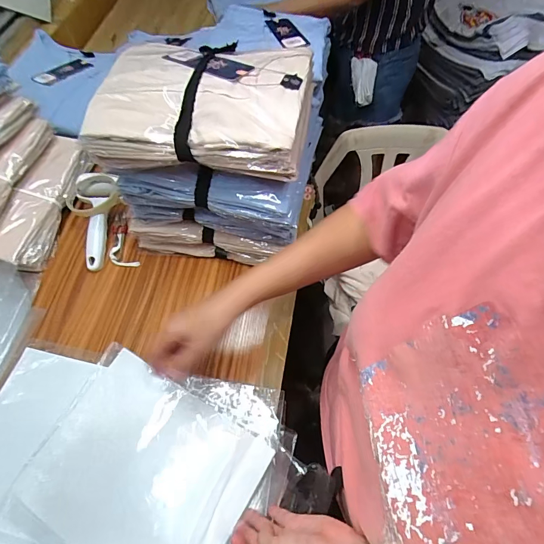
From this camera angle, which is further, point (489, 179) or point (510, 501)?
point (489, 179)

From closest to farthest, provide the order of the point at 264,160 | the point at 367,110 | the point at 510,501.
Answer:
the point at 510,501, the point at 264,160, the point at 367,110

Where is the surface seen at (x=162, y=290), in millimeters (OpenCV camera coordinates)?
(-178, 30, 580)

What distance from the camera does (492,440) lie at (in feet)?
0.618

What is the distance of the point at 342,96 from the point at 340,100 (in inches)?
0.50

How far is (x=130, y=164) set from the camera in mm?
439

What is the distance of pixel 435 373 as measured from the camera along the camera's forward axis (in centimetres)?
22.7

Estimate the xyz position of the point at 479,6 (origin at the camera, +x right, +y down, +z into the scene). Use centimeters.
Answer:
(80.7, -103.2, 138.5)

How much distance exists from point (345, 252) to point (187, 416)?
0.285 m

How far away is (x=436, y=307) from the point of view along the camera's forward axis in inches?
9.10

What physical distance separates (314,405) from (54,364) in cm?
102.8

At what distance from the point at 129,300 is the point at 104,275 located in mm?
69

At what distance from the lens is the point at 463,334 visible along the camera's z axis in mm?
214

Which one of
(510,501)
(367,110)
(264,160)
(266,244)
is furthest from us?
(367,110)

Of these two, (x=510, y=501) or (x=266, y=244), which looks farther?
(x=266, y=244)

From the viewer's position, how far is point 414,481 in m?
0.216

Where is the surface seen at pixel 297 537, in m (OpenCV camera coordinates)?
(0.023, 0.239, 0.321)

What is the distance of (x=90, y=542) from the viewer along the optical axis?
400 mm

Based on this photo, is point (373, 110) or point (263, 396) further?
point (373, 110)

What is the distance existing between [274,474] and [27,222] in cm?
53.3

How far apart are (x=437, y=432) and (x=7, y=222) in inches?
25.00

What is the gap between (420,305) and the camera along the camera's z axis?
24.1cm

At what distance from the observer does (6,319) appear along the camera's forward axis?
53.5 cm
